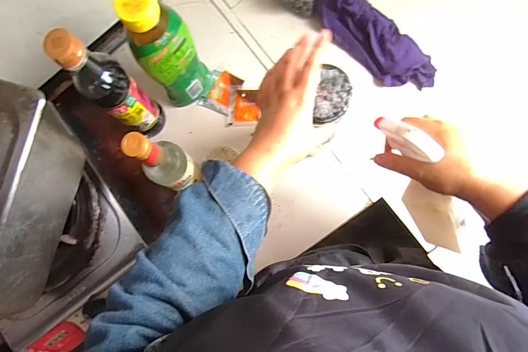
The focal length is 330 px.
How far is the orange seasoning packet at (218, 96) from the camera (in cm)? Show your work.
Edges: (229, 72), (213, 111)
Physical size ≈ 8.1 cm
Size in the image = √((229 - 213)² + (111 - 72)²) = 42 px
Distance from the camera = focal length × physical size / size in the image = 330 × 8.1 / 42 = 63.6 cm
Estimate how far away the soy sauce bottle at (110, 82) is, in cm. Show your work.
Edges: (44, 39), (164, 123)
Physical size ≈ 23.4 cm
Size in the image = √((164 - 44)² + (123 - 39)²) = 146 px
Distance from the camera = focal length × physical size / size in the image = 330 × 23.4 / 146 = 52.9 cm
